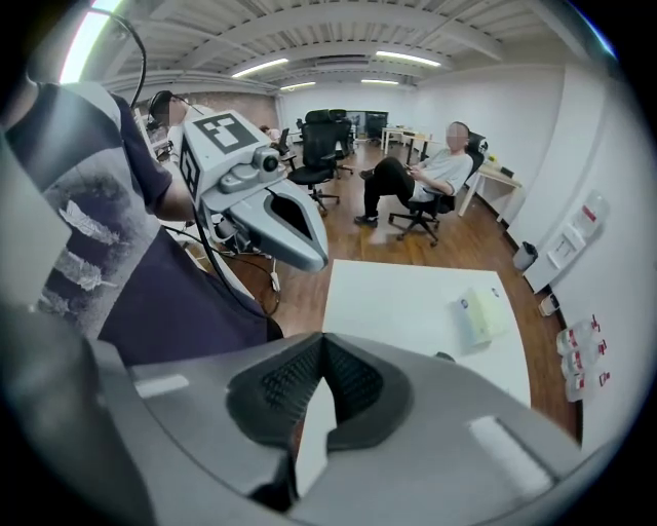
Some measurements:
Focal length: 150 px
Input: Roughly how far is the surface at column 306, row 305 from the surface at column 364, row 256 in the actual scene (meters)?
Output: 0.751 meters
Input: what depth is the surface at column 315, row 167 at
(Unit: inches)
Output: 75.1 inches
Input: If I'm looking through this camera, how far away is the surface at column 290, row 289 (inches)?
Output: 53.2 inches
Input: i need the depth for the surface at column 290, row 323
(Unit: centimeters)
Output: 115.0 centimeters
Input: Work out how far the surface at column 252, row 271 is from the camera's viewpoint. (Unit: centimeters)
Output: 151.0 centimeters
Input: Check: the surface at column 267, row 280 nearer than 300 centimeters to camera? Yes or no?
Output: yes
